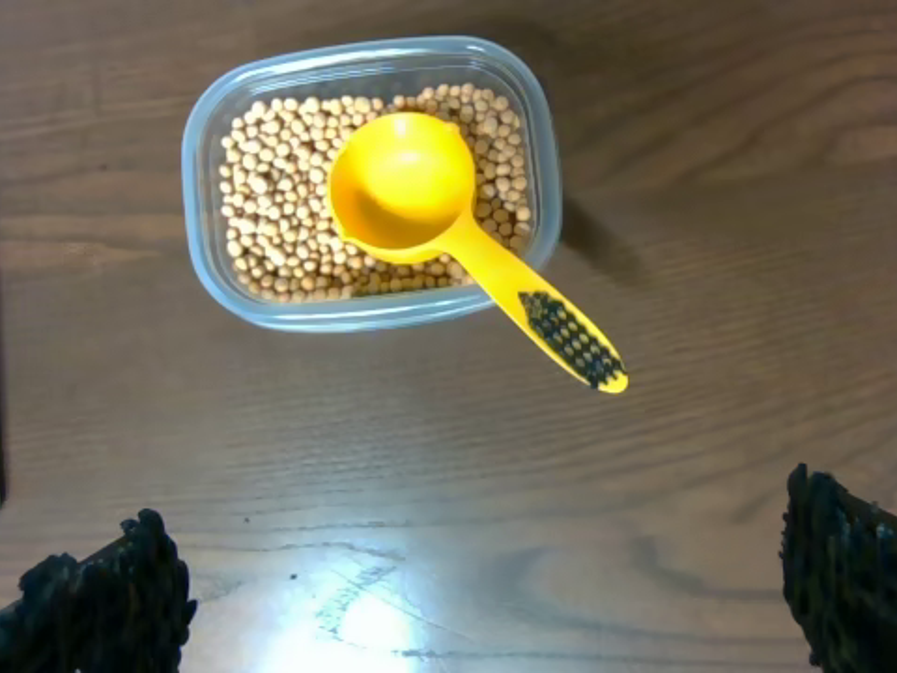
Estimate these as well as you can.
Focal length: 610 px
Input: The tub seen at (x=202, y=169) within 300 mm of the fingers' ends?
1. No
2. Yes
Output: 2
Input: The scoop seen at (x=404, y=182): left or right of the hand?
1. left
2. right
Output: 1
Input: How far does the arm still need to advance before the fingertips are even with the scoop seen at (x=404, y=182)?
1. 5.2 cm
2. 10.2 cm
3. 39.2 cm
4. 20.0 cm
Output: 4
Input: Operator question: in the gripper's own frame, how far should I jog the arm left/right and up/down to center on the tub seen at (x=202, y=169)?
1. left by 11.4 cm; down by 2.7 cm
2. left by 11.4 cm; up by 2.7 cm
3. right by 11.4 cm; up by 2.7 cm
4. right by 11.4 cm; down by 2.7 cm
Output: 2
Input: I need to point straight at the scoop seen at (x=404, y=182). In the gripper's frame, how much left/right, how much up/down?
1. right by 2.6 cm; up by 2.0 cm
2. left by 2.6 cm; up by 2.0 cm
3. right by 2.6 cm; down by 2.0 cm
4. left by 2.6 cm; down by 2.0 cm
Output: 2
